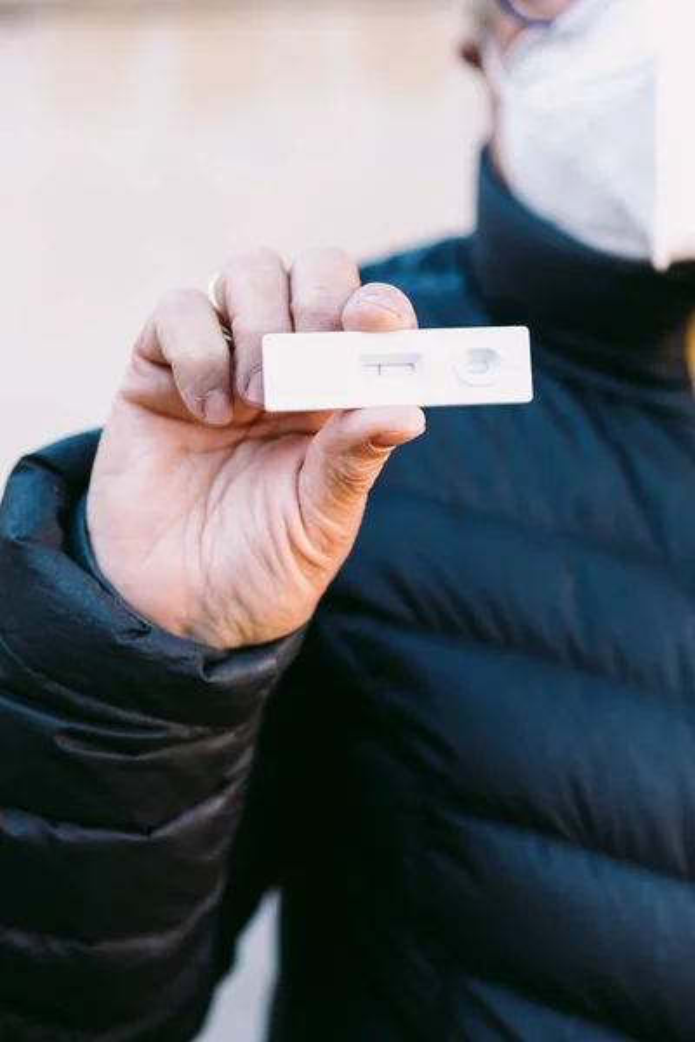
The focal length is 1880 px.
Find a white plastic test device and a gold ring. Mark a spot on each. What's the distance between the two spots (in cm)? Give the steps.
White plastic test device: pixel (398, 369), depth: about 47.3 cm
Gold ring: pixel (219, 311), depth: about 52.2 cm
Offset across the image: about 5.2 cm
Depth offset = 52.2 - 47.3 = 4.9 cm
Distance = sqrt(offset across the image^2 + depth offset^2) = sqrt(5.2^2 + 4.9^2) = 7.1 cm
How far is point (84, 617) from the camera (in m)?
0.52
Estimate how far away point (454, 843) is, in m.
0.60
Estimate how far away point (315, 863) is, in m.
0.65
